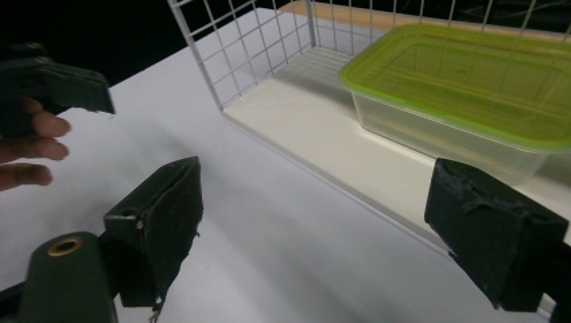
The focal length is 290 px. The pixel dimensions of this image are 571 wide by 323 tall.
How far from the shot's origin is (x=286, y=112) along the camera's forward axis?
0.957 ft

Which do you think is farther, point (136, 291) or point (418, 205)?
point (418, 205)

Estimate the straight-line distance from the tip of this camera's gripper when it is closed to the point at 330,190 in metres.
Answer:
0.125

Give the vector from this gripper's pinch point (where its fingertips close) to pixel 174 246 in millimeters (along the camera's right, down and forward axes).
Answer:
(-37, 14, -37)

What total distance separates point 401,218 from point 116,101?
40.6 centimetres

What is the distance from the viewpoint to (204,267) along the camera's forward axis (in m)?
0.211

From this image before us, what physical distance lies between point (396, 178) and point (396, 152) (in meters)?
0.026

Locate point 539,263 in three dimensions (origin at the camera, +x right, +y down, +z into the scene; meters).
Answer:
(0.054, 0.021, 0.061)

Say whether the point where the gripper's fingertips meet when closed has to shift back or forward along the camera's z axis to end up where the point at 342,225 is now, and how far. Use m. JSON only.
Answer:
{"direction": "forward", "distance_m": 0.098}

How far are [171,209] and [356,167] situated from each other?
174 millimetres

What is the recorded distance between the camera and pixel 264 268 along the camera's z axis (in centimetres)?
20.0

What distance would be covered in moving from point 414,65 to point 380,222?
0.151m

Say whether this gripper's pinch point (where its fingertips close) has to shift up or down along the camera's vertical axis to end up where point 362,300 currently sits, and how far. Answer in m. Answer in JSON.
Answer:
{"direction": "down", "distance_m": 0.075}

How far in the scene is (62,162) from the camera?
340 millimetres

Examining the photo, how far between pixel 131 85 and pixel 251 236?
34.8 cm

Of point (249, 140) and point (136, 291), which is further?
point (249, 140)

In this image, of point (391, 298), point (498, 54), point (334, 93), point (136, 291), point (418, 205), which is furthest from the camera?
point (334, 93)

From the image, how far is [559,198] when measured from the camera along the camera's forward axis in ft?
0.579

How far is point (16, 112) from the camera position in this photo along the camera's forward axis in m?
0.176

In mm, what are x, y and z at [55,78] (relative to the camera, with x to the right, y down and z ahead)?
(-133, -49, 169)

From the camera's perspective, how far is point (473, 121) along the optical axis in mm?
165

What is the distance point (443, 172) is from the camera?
3.33 inches

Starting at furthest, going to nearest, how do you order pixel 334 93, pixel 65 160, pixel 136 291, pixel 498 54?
pixel 65 160 → pixel 334 93 → pixel 498 54 → pixel 136 291

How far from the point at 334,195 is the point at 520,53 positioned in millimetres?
170

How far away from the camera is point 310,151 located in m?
0.249

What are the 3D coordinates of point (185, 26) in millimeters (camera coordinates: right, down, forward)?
(-88, -121, 259)
